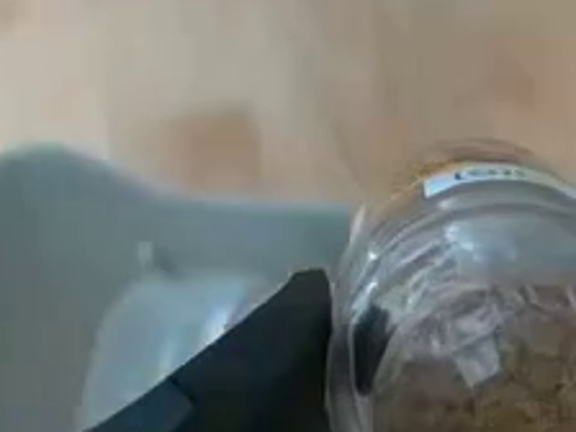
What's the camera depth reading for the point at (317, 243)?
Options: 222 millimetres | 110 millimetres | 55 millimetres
222 millimetres
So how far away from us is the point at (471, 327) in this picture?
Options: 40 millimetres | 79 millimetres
79 millimetres
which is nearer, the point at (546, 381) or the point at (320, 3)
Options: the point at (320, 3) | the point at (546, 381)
the point at (546, 381)
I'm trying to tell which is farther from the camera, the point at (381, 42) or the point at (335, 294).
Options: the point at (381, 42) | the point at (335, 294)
the point at (381, 42)
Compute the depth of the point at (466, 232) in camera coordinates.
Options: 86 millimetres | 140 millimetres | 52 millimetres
86 millimetres
